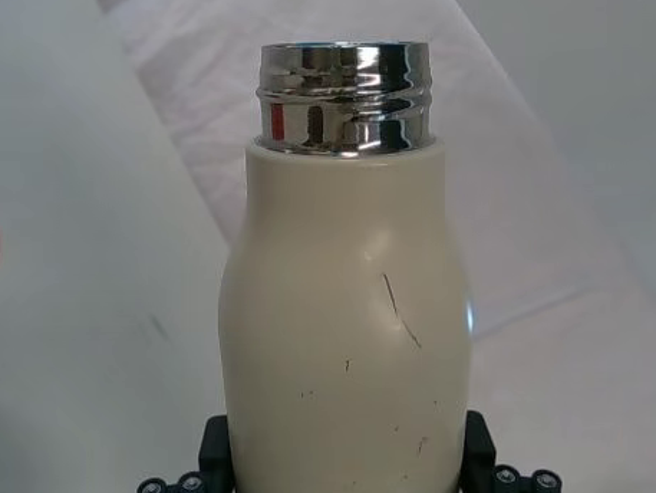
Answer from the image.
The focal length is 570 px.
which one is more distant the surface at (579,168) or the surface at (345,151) The surface at (579,168)
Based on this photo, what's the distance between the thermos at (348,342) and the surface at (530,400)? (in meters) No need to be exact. 0.47 m
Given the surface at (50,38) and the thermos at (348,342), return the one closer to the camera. The thermos at (348,342)
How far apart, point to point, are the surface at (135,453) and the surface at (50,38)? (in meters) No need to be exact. 0.36 m
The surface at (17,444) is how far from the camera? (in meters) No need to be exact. 0.25 m
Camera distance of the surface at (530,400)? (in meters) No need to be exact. 0.53 m
